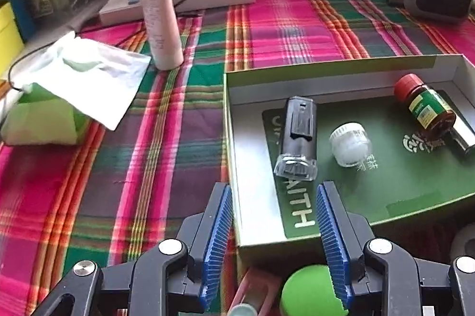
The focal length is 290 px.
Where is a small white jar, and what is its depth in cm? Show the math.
Location: (349, 145)
Opposite edges: (332, 155), (368, 137)
Size in pixels = √((368 - 332)² + (155 - 137)²) = 40 px
True size ≈ 2.7 cm
Distance = focal length × true size / size in pixels = 290 × 2.7 / 40 = 19.6 cm
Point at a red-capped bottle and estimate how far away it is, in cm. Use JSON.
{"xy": [426, 105], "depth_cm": 21.1}
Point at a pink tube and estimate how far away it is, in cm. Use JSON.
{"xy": [158, 5], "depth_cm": 25.2}
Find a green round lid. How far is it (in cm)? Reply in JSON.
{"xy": [310, 299], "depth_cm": 11.6}
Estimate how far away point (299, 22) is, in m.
0.38
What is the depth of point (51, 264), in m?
0.14
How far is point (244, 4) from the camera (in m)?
0.43
